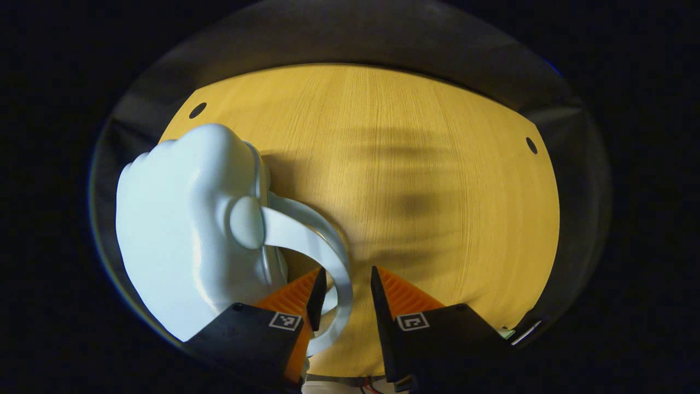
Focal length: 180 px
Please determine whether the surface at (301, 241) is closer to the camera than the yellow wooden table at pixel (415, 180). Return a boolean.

True

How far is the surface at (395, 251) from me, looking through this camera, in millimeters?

205

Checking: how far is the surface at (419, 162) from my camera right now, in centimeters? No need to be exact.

23

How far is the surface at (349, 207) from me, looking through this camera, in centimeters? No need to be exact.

21

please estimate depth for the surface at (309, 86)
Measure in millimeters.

254

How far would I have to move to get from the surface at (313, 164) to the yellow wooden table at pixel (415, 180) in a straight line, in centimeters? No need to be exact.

14

